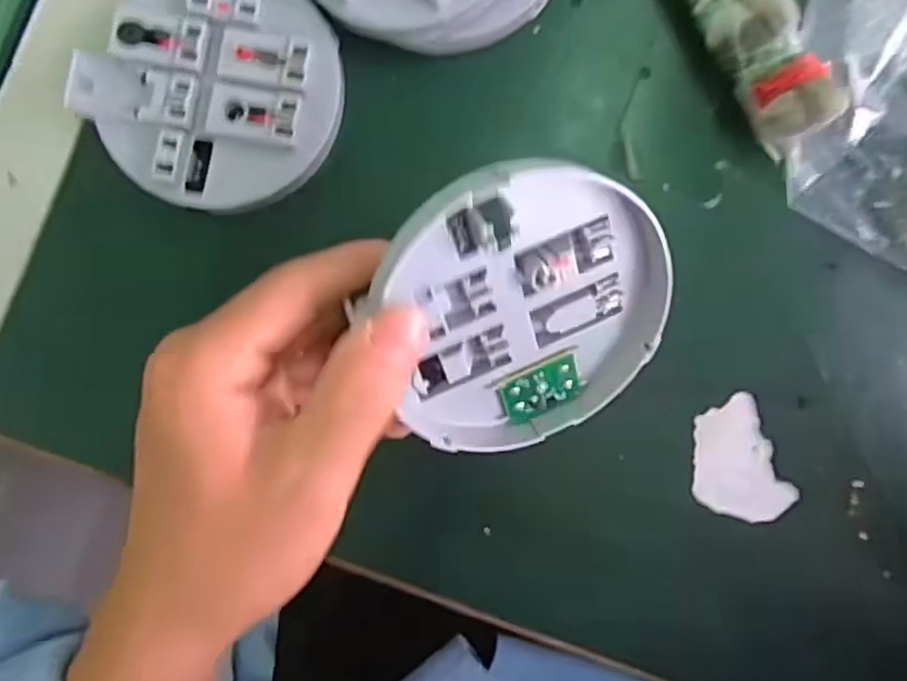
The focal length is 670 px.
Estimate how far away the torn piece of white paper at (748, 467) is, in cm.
29.3
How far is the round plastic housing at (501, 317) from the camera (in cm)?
22.8
